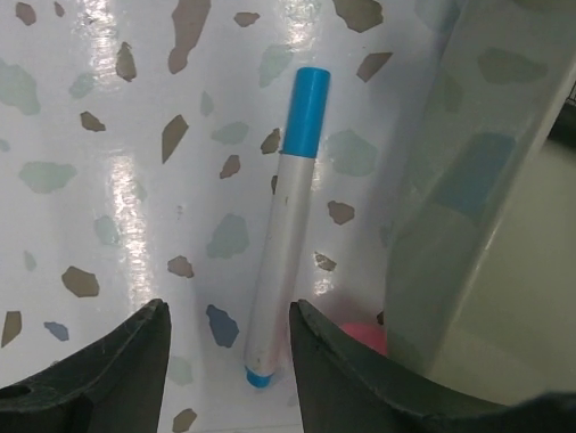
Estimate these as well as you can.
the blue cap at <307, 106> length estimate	3cm
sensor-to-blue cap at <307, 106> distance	16cm
